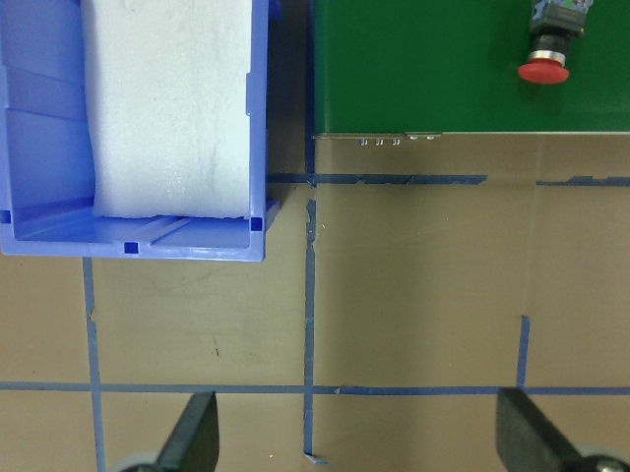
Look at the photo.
From the camera's view, does putting your hand on the left side of the red-capped button at <538, 71> and pushing move the red-capped button at <538, 71> toward the foam?

no

To narrow the gap between the foam and the red-capped button at <538, 71> by nudging only the red-capped button at <538, 71>, which side of the red-capped button at <538, 71> do you touch, right or left, in the camera's view?

right

